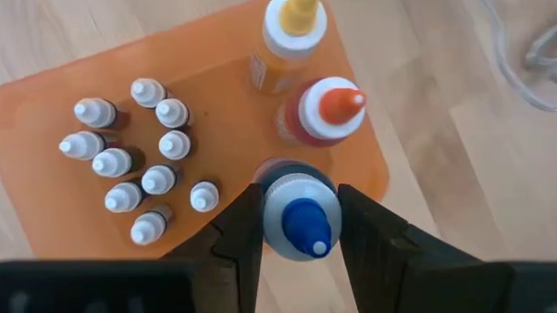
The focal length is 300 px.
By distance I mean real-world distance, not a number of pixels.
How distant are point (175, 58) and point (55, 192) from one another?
12.7cm

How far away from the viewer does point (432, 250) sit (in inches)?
2.45

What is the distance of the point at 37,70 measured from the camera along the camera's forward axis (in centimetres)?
20.3

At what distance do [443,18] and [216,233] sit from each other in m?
0.255

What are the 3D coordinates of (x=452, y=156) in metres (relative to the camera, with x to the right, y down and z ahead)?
(0.140, 0.000, 0.241)

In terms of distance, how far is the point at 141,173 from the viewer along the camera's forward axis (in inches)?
8.40

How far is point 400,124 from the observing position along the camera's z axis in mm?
235

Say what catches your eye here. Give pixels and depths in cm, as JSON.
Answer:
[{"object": "orange tray", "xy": [35, 106], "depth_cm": 20.4}, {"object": "orange-capped bottle", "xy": [329, 111], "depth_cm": 12.1}, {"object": "yellow-capped bottle", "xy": [292, 20], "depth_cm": 11.9}]

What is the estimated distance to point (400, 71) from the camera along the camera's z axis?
23.3cm

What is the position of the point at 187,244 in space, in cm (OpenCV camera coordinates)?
(-2.0, 1.9, 6.5)

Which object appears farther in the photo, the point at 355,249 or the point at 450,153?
the point at 450,153

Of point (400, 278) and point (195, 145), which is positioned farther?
point (195, 145)

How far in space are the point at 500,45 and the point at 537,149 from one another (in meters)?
0.092

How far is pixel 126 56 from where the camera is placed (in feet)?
0.687

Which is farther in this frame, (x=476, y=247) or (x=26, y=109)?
(x=476, y=247)

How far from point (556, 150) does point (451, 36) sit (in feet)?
0.434

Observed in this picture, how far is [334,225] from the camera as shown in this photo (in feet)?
0.311

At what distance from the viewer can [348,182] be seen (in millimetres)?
232
